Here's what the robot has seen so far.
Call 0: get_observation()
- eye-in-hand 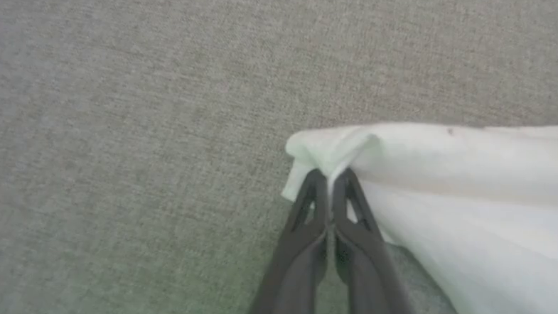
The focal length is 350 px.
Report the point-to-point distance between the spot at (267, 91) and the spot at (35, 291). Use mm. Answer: 89
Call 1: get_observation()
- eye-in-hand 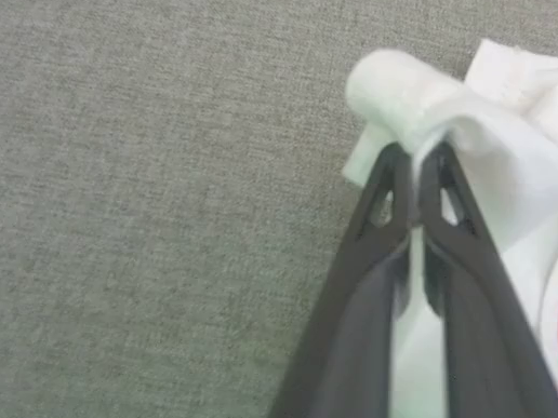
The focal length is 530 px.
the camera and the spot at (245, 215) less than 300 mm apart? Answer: yes
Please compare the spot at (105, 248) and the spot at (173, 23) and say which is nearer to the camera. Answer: spot at (105, 248)
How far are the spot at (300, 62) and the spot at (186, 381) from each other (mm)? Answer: 90
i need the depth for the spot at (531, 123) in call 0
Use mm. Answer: 115
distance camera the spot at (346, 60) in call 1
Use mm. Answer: 157
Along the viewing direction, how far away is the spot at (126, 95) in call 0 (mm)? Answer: 121
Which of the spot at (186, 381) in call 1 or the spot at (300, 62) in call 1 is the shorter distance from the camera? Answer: spot at (186, 381) in call 1
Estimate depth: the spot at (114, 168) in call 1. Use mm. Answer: 146
